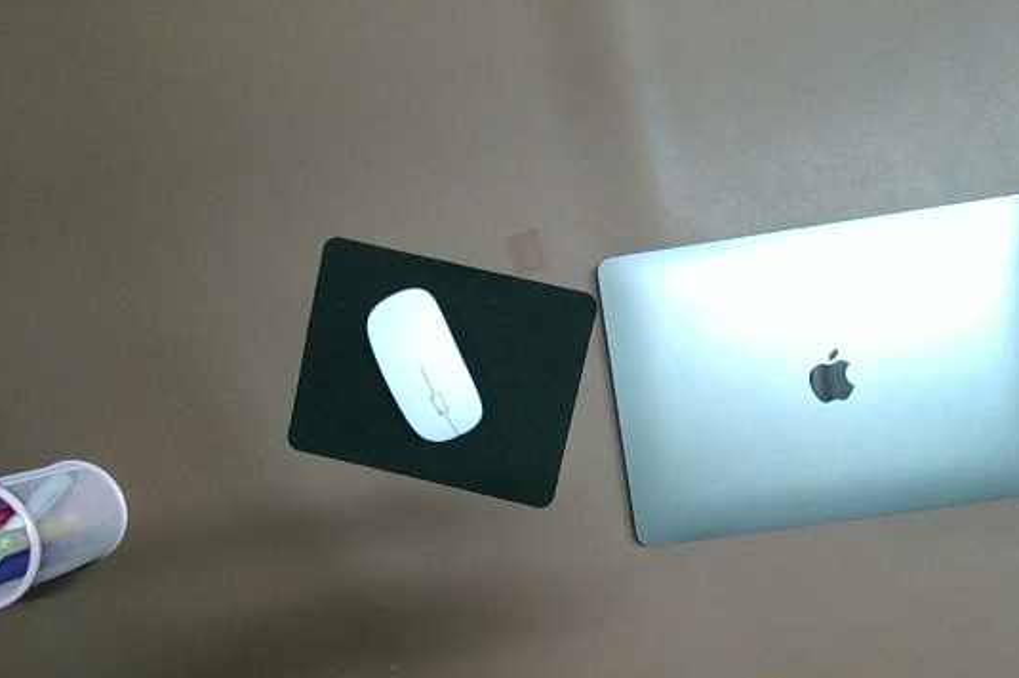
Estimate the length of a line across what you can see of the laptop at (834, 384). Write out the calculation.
Physical span ≈ 20.9 cm
Endpoints: (812, 227), (853, 517)
Span in pixels = √((853 − 812)² + (517 − 227)²) = 293 px
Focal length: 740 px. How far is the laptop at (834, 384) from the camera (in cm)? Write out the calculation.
Depth = focal length × physical span / span in pixels = 740 × 20.9 / 293 = 52.8 cm
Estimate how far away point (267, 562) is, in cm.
56.9
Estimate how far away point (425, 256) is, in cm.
53.8
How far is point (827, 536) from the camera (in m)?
0.54
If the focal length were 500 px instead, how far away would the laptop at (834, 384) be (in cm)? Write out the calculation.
Depth = focal length × physical span / span in pixels = 500 × 20.9 / 293 = 35.7 cm
